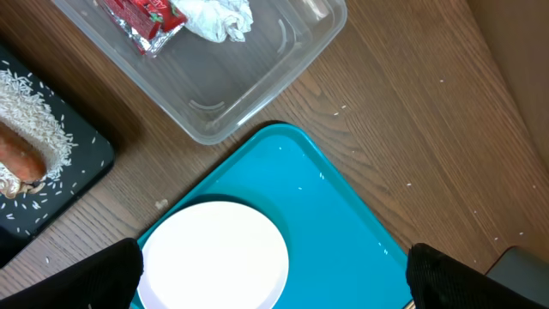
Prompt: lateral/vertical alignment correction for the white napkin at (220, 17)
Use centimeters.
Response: 6 to the left, 7 up

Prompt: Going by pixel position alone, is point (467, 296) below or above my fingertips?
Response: below

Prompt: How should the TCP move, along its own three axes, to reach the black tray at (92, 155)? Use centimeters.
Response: 20 to the left, 6 down, 20 forward

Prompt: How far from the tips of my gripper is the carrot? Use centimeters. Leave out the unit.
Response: 31

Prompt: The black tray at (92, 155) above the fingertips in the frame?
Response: yes

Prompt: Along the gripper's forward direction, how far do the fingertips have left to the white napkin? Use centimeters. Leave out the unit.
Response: 24

